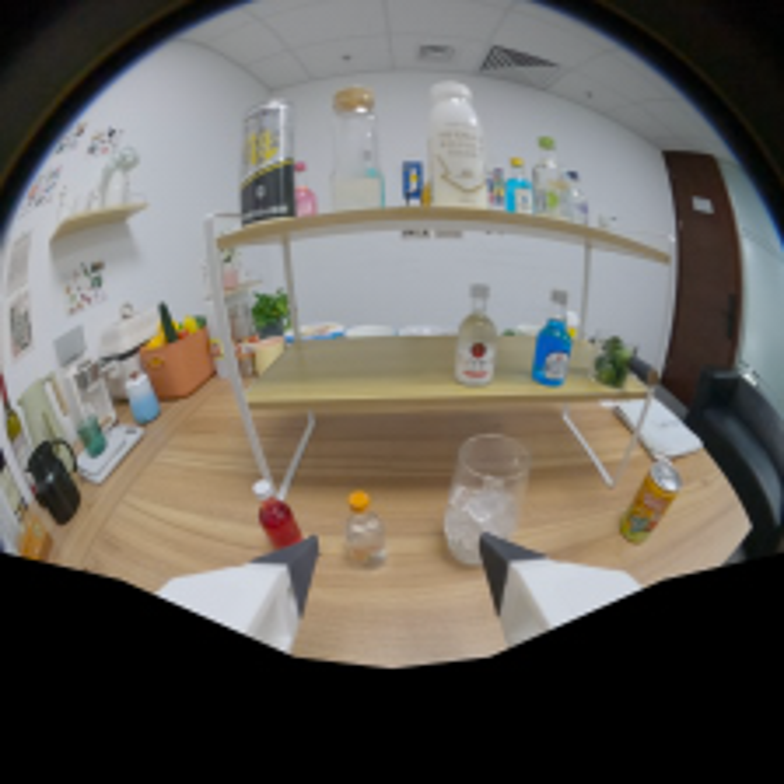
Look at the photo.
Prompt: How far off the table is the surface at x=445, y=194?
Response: It's 34cm up.

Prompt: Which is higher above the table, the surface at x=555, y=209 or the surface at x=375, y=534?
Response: The surface at x=555, y=209 is higher.

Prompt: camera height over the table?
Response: It's 30cm up.

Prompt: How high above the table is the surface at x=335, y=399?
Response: Its height is 16cm.

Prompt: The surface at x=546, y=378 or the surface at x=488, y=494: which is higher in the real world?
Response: It's the surface at x=546, y=378.

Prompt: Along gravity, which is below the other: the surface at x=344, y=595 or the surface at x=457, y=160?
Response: It's the surface at x=344, y=595.

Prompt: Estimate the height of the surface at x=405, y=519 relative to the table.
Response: Its height is 0cm.

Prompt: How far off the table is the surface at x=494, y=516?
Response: Its height is 9cm.

